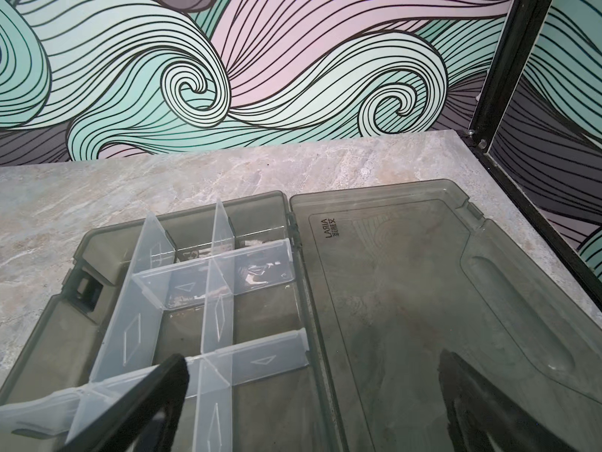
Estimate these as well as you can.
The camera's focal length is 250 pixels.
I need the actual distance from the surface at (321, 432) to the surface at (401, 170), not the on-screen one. 307 mm
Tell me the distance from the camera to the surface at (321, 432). 167 mm
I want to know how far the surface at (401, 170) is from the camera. 360 mm
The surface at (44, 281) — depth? 267 mm
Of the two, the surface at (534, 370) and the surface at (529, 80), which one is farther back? the surface at (529, 80)
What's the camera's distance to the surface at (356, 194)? 326 mm
